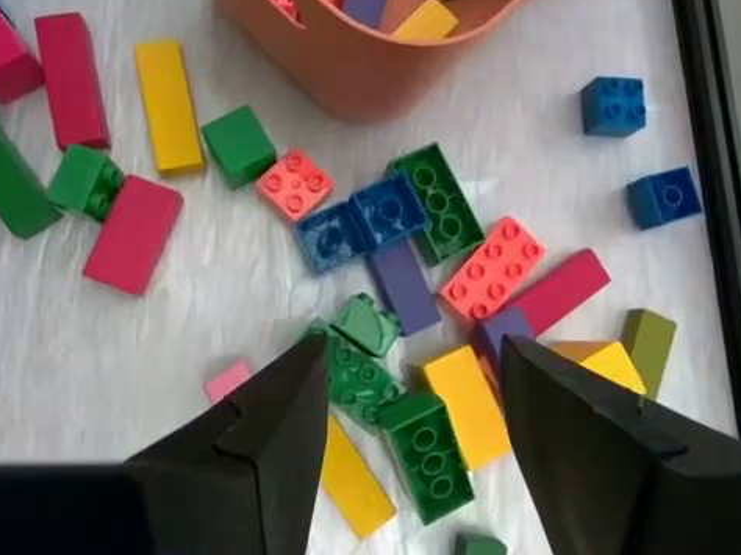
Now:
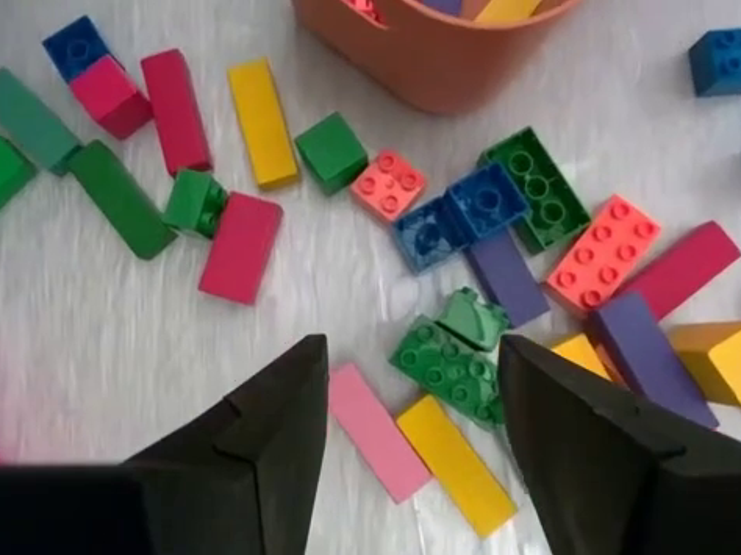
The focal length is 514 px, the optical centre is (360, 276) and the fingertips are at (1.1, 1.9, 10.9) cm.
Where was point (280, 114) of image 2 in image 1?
[188, 100]
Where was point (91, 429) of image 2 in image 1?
out of view
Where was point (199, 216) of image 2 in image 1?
[89, 196]
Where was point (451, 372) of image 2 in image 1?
[341, 376]
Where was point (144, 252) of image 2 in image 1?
[22, 230]
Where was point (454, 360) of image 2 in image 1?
[345, 364]
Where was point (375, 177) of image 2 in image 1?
[282, 175]
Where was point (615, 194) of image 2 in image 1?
[508, 215]
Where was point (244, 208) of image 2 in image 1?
[141, 193]
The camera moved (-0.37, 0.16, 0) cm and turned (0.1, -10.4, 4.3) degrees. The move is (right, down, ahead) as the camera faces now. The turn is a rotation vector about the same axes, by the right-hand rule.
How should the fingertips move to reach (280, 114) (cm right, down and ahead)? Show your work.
Match in image 1: (188, 100)
Lens distortion: small
With the camera's turn undone = (188, 100) rotated by (-0.1, 10.4, -4.3) degrees = (275, 118)
Parallax in x = 275 − 280 = -5 px, too small to triangulate
Depth by eye ≈ 29.8 cm
Right of the camera = (x − centre x) × depth ÷ focal length = (280 − 360) × 29.8 ÷ 514 = -4.6 cm
Down from the camera = (y − centre y) × depth ÷ focal length = (114 − 276) × 29.8 ÷ 514 = -9.4 cm
Offset = (right, down, depth) − fingertips = (-4.6, -9.4, 29.8) − (1.1, 1.9, 10.9) = (-5.7, -11.3, 18.9) cm
Between the fingers? no
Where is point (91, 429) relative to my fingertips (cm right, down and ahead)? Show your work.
Match in image 1: out of view, so can't triangulate
Depth by eye ≈ 29.2 cm
Right of the camera ≈ -15.4 cm
Down from the camera ≈ 8.8 cm
Offset = (right, down, depth) − fingertips = (-15.4, 8.8, 29.2) − (1.1, 1.9, 10.9) = (-16.5, 6.9, 18.3) cm
Between the fingers? no
